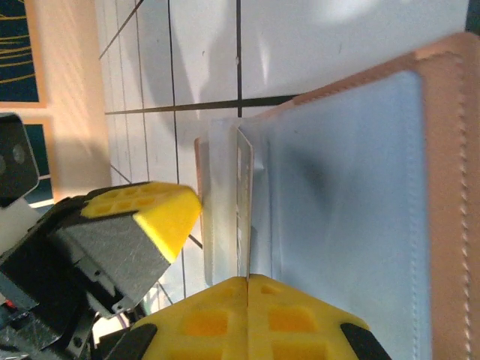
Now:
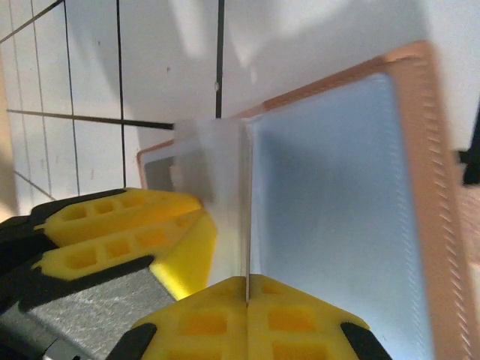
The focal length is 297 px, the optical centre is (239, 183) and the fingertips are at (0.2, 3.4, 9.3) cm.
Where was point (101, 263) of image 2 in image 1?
[111, 211]
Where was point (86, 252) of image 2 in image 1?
[106, 206]
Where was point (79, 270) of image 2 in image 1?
[98, 214]
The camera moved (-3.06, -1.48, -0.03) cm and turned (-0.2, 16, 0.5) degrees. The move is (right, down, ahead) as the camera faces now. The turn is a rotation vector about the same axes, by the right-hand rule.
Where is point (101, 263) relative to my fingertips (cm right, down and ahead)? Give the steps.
In image 1: (111, 211)
Lens distortion: small
Corrected for the turn = (111, 211) rotated by (0.2, -16, -0.5) degrees = (-4, 217)
Parallax in x = -4 − 101 = -105 px
Pixels from centre = -4 − 239 = -243 px
Depth = (focal length × move right − pixels from centre × move ahead) ÷ parallax = (297 × (-3.06) − (-243) × (-0.03)) ÷ (-105) = (-908.82 − 7.29) ÷ (-105) = -916.11 ÷ (-105) = 8.7 cm
Right of the camera = (x − centre x) × depth ÷ focal length = (101 − 239) × 8.7 ÷ 297 = -4.0 cm
Down from the camera = (y − centre y) × depth ÷ focal length = (263 − 183) × 8.7 ÷ 297 = 2.3 cm
Offset = (right, down, depth) − fingertips = (-4.0, 2.3, 8.7) − (0.2, 3.4, 9.3) = (-4.2, -1.1, -0.6) cm
Would the fingertips close on that exact spot? maybe
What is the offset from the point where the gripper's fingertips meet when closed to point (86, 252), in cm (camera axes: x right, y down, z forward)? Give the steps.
In image 1: (106, 206)
Lens distortion: small
Corrected for the turn = (106, 206) rotated by (0.2, -16, -0.5) degrees = (-11, 211)
Parallax in x = -11 − 86 = -97 px
Pixels from centre = -11 − 239 = -250 px
Depth = (focal length × move right − pixels from centre × move ahead) ÷ parallax = (297 × (-3.06) − (-250) × (-0.03)) ÷ (-97) = (-908.82 − 7.5) ÷ (-97) = -916.32 ÷ (-97) = 9.4 cm
Right of the camera = (x − centre x) × depth ÷ focal length = (86 − 239) × 9.4 ÷ 297 = -4.8 cm
Down from the camera = (y − centre y) × depth ÷ focal length = (252 − 183) × 9.4 ÷ 297 = 2.2 cm
Offset = (right, down, depth) − fingertips = (-4.8, 2.2, 9.4) − (0.2, 3.4, 9.3) = (-5.0, -1.2, 0.1) cm
Would the fingertips close on that exact spot? no
